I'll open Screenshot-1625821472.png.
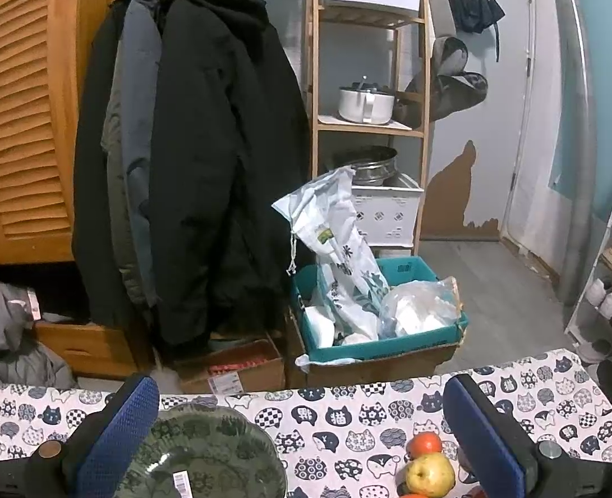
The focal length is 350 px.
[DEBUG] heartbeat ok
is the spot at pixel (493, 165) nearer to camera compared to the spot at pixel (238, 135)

no

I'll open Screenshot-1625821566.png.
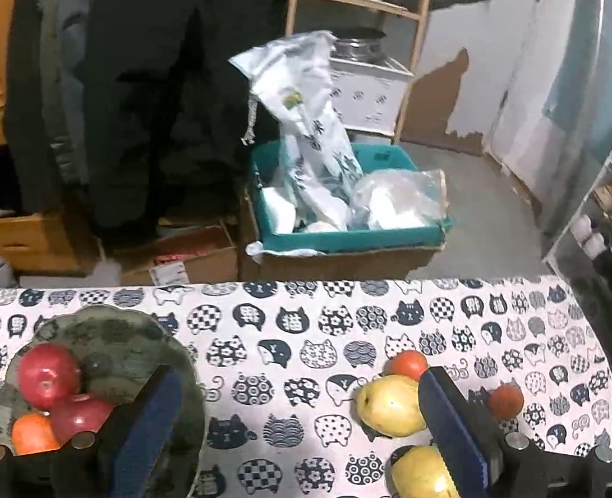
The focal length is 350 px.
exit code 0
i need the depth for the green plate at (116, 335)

34.0 cm

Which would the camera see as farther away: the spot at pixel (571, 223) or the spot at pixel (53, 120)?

the spot at pixel (571, 223)

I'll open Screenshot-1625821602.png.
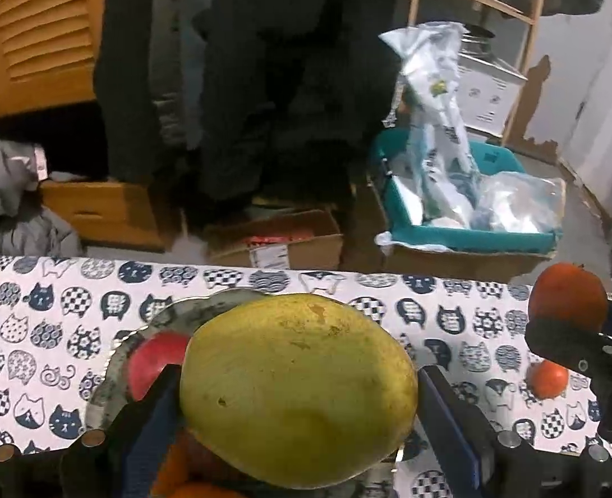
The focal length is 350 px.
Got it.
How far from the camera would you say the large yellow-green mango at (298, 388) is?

8.5 cm

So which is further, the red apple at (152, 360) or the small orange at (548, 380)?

the small orange

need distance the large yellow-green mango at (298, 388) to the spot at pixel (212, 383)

2.5 cm

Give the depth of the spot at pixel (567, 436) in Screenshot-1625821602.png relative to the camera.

26.5 cm

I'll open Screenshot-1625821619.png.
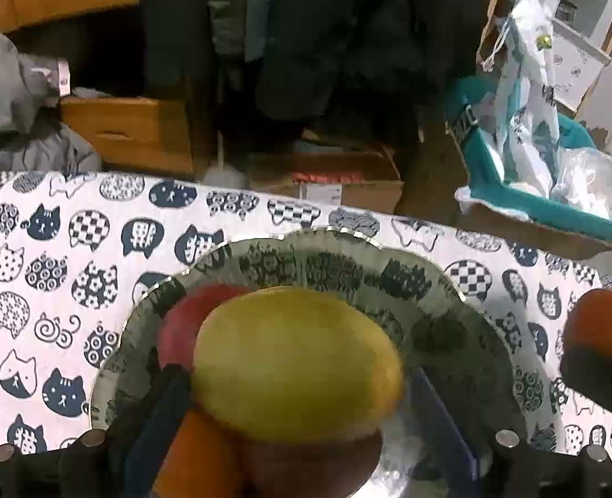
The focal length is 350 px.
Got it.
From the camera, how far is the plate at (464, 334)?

19.8 cm

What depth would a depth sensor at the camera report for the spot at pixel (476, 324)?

19.1 cm

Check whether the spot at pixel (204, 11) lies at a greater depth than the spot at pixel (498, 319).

yes

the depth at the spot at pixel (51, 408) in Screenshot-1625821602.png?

24.1 cm

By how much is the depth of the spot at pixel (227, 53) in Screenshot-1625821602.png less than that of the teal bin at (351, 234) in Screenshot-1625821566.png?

16.7 cm

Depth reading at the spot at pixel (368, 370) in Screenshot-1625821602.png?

9.1 cm

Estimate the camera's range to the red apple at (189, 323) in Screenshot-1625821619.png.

15.9 cm

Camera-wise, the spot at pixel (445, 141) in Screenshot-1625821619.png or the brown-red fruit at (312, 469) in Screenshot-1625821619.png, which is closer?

the brown-red fruit at (312, 469) in Screenshot-1625821619.png

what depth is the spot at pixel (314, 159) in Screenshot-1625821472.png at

81.7 cm

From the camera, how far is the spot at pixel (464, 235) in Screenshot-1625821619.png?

27.3 cm

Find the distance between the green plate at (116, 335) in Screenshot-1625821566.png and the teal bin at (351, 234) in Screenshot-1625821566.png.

37.5 cm

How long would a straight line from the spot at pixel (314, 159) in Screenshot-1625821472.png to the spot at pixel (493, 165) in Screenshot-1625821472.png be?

139.0 cm

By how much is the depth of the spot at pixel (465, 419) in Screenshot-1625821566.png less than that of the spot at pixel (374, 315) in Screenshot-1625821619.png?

16.0 cm

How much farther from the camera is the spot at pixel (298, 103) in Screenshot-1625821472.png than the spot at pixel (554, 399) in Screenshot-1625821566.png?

47.9 cm

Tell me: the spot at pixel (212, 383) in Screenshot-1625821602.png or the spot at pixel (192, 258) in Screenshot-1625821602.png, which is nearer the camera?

the spot at pixel (212, 383) in Screenshot-1625821602.png

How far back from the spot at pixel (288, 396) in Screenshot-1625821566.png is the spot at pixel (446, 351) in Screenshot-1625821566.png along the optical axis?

8.3 cm

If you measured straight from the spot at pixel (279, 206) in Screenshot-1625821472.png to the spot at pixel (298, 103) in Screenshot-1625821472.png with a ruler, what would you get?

38.4 cm

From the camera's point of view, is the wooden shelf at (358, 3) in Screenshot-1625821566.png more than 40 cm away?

yes

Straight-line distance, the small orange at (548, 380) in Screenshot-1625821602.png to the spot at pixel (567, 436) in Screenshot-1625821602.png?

8.6 cm

